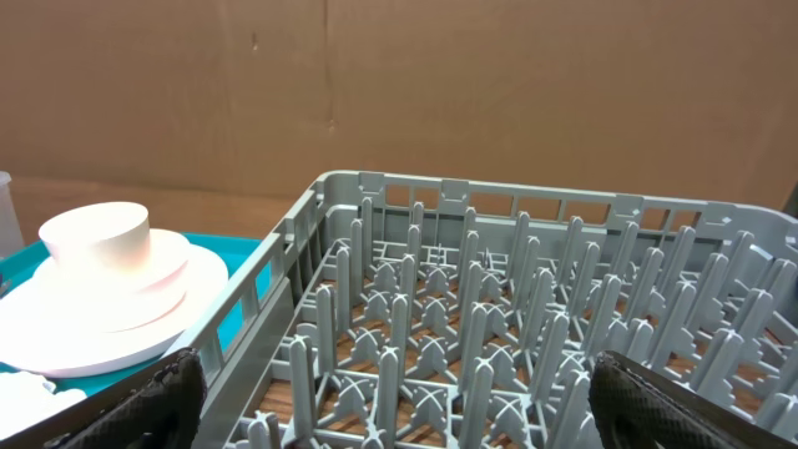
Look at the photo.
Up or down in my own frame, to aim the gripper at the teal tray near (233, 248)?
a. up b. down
b
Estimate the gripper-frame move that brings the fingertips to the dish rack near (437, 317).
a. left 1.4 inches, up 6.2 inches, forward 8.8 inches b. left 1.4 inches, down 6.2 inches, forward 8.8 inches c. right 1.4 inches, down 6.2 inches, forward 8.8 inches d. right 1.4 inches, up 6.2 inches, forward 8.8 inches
c
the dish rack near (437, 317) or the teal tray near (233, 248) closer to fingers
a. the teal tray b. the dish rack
b
